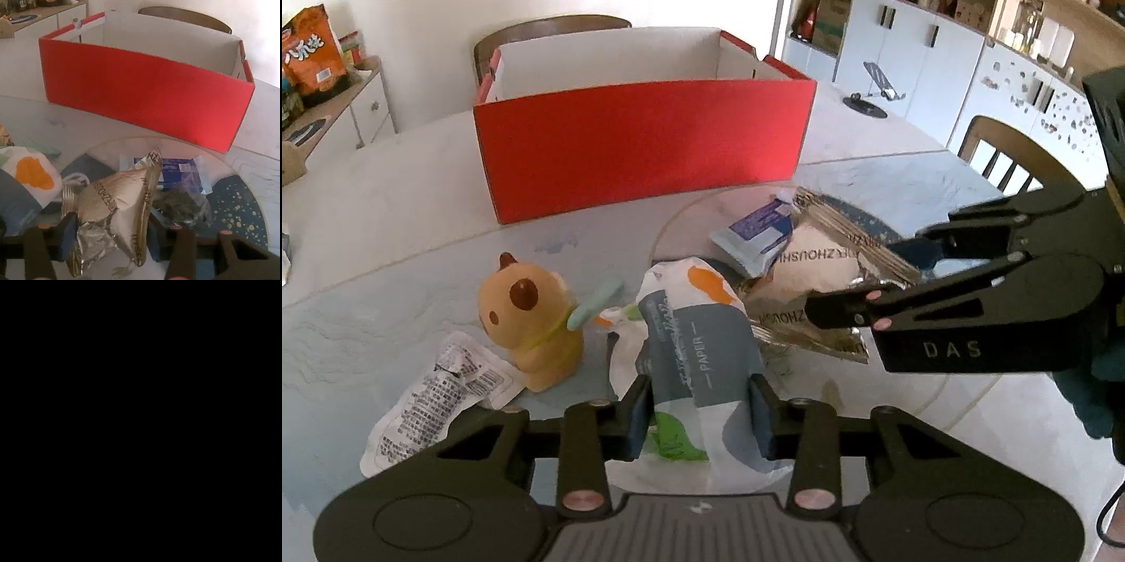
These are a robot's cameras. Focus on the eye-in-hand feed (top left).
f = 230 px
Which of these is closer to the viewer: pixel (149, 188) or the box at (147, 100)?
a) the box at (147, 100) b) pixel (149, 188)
b
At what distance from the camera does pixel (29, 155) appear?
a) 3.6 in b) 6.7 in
b
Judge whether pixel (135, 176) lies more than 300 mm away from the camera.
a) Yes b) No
b
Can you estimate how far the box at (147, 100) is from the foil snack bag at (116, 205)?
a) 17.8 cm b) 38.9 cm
a
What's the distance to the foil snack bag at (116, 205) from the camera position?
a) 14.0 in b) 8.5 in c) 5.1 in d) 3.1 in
c
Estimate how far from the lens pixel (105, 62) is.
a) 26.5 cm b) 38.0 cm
a
